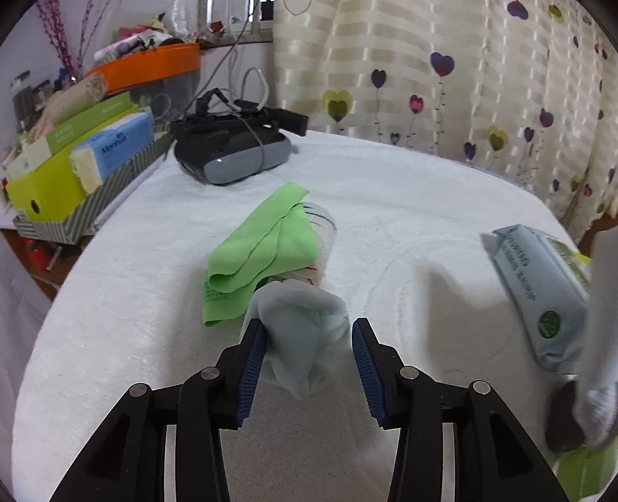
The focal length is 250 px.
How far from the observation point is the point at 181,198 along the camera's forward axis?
0.820 ft

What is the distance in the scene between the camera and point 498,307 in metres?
0.173

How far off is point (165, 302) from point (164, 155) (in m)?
0.300

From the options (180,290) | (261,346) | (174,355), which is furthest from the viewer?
(180,290)

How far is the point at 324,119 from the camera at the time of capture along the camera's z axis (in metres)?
0.487

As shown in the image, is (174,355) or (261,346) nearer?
(261,346)

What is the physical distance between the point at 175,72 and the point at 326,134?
378mm

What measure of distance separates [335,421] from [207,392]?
84 millimetres

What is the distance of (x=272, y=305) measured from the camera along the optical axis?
0.110 m

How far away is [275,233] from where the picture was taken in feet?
0.491

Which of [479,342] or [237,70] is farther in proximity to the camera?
[237,70]

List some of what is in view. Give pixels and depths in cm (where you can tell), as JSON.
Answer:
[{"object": "crumpled pale blue cloth", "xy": [304, 326], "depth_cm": 11.2}, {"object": "clear measuring cup", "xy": [322, 232]}, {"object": "heart-patterned curtain", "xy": [450, 66]}, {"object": "green cloth", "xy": [263, 245], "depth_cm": 14.8}, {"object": "orange tray", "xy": [154, 66]}, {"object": "grey VR headset", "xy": [235, 147], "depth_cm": 24.8}]

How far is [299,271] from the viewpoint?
13.5 cm

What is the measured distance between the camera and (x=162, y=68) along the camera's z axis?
0.350 m

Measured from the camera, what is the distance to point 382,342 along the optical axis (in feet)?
0.494

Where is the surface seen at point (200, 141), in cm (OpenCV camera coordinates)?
(-11.8, -12.1, 23.6)

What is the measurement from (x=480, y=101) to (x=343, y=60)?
340mm

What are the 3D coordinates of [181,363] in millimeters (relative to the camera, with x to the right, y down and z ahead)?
(-78, 69, 128)
